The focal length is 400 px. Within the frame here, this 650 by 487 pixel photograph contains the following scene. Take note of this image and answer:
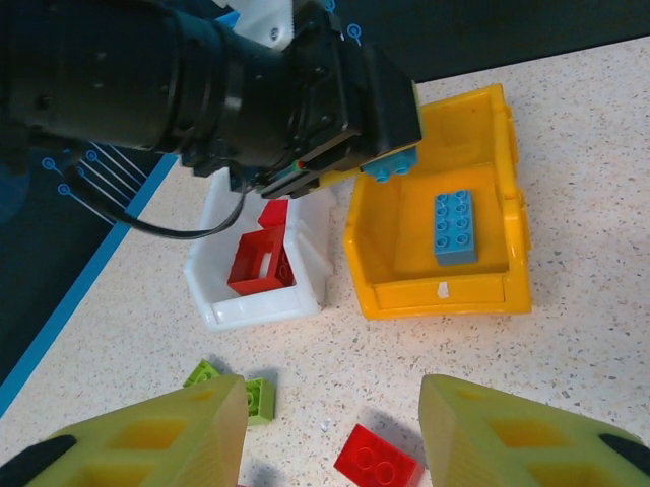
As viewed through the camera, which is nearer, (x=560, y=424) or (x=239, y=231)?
(x=560, y=424)

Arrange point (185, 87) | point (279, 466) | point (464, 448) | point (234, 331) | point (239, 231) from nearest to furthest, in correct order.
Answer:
point (464, 448), point (185, 87), point (279, 466), point (234, 331), point (239, 231)

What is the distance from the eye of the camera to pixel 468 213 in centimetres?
32.9

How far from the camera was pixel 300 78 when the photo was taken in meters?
0.175

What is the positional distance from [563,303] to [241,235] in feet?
1.021

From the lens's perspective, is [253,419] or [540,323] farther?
[253,419]

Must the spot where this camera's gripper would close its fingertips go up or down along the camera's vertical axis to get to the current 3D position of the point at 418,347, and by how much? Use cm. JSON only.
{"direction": "down", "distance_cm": 4.2}

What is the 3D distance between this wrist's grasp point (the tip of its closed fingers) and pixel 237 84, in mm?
122

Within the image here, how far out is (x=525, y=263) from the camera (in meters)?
0.248

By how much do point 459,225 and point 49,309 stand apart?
635 millimetres

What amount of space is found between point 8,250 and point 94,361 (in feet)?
0.802

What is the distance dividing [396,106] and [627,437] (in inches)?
6.82

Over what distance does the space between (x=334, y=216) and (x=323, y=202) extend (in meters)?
0.027

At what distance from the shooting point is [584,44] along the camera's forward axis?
408 mm

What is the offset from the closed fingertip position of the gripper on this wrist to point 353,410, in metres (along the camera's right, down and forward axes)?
(0.019, 0.089, 0.208)

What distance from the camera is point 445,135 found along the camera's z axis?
1.163ft

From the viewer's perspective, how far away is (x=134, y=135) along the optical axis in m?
0.145

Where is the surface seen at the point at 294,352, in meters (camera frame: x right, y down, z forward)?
(-0.029, 0.094, 0.356)

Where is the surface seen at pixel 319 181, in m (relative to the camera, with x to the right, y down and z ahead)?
(-0.004, -0.039, 0.231)

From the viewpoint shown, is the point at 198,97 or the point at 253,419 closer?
the point at 198,97

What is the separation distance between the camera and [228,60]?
0.152 meters

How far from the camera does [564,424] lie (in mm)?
65

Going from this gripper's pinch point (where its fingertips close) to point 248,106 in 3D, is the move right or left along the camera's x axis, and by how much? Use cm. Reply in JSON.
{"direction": "left", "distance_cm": 3.3}

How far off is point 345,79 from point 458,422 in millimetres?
142

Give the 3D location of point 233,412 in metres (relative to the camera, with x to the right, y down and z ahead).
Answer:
(-0.019, 0.034, 0.082)

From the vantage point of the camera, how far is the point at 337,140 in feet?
0.552

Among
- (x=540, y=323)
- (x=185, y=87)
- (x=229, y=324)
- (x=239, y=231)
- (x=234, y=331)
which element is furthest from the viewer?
(x=239, y=231)
